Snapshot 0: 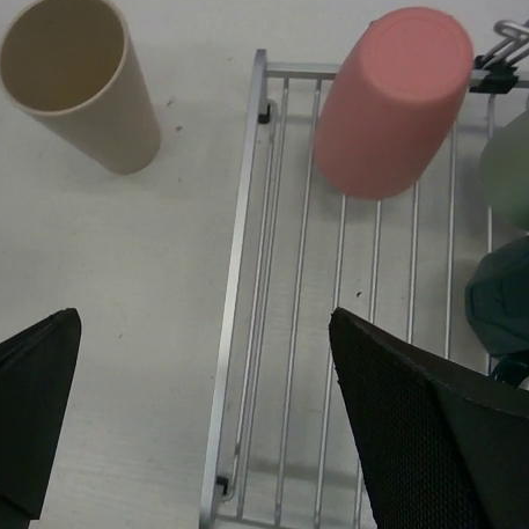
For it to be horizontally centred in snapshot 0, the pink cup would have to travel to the left.
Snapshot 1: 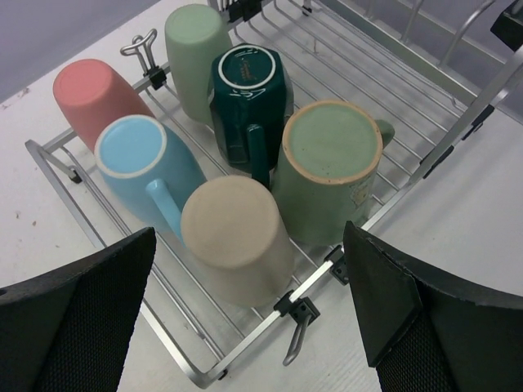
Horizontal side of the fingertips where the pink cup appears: left
